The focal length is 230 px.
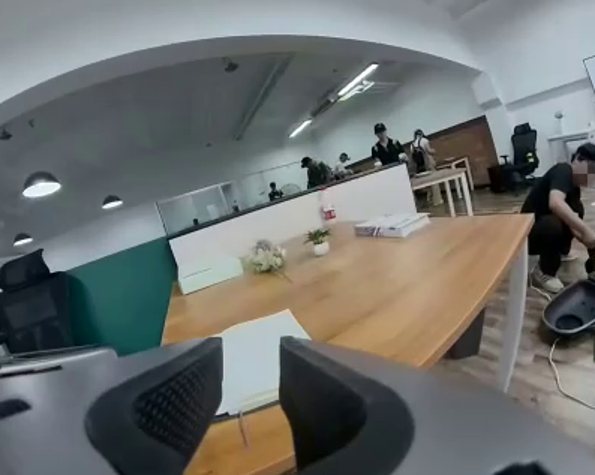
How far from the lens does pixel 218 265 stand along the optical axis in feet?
2.587

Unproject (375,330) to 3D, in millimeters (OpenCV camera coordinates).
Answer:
(123, 142, 341)

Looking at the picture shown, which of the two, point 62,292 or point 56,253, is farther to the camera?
point 56,253

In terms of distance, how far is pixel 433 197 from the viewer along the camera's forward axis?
14.038 ft

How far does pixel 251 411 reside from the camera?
23.3 centimetres

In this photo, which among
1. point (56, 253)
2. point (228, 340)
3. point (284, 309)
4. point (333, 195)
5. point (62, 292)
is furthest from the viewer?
point (56, 253)

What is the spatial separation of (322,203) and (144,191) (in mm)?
4723

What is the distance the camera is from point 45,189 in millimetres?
1739

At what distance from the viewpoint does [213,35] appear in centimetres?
110.6

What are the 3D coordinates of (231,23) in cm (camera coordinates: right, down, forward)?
(-38.2, -149.4, 115.9)

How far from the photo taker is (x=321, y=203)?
135.6 cm

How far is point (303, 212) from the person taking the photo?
4.283 ft

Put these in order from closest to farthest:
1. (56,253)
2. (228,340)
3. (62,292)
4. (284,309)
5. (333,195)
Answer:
(228,340), (284,309), (62,292), (333,195), (56,253)

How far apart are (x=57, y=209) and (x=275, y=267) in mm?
6135

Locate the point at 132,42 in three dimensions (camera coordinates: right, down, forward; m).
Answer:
(-0.942, -1.210, 0.871)

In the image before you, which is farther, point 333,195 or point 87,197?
point 87,197

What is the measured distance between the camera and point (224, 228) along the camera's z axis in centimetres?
109.8

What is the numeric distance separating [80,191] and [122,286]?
5156 mm

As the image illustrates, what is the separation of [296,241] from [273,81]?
4.117 metres

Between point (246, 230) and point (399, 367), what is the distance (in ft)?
3.680

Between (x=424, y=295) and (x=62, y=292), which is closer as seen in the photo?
(x=424, y=295)

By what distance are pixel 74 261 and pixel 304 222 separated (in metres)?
5.855

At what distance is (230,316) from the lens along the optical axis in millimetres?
503
